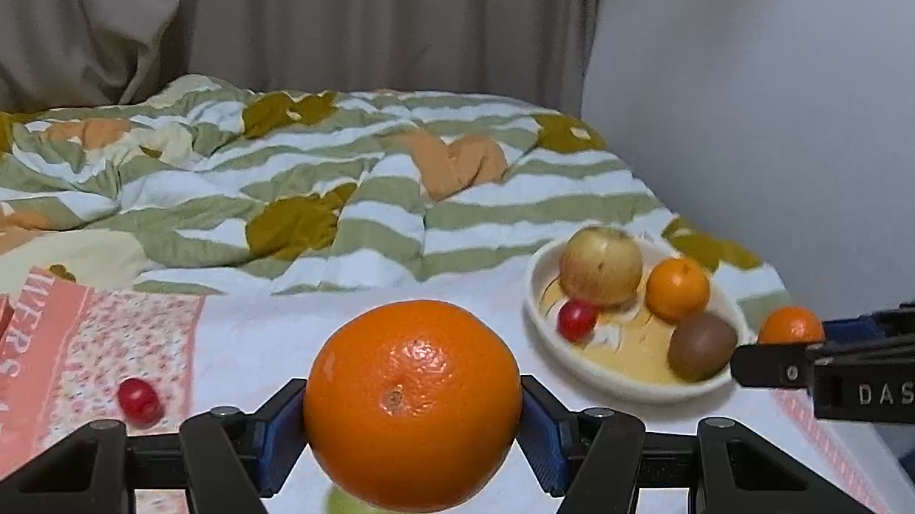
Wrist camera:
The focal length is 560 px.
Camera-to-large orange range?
12.0 centimetres.
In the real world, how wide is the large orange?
5.3 centimetres.
